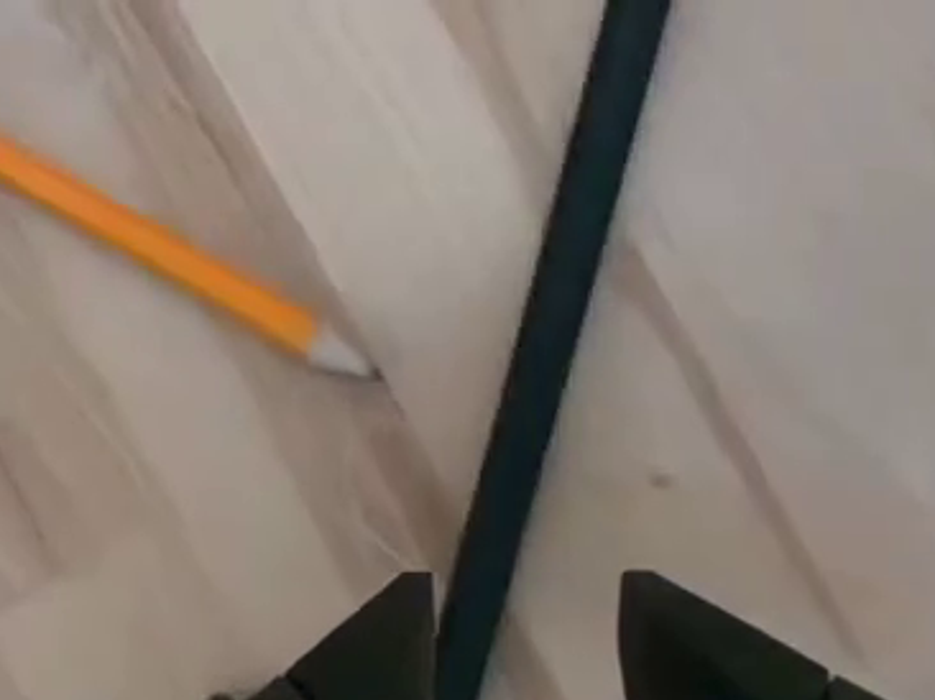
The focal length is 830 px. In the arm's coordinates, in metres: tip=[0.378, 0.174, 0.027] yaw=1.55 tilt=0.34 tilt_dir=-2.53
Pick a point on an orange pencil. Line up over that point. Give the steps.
Orange pencil: at (31, 177)
Spot straight below the gripper: (544, 557)
Error right in the image ≈ -0.091 m
Error up in the image ≈ 0.066 m
Image right, in the arm's axes = (cos(yaw), sin(yaw)) = (cos(1.55), sin(1.55)) = (0.021, 1.000)
Image up, in the arm's axes = (-sin(yaw), cos(yaw)) = (-1.000, 0.021)
Move = error right * image right + error up * image up = -0.091 * (0.021, 1.000) + 0.066 * (-1.000, 0.021) = (-0.068, -0.090) m
Goal = tip + move = (0.378, 0.174) + (-0.068, -0.090) = (0.310, 0.084) m
Length of the move = sqrt((-0.068)^2 + (-0.090)^2) = 0.113 m
Lined up before moving (within 0.02 m)? 0.113 >= 0.02, so no
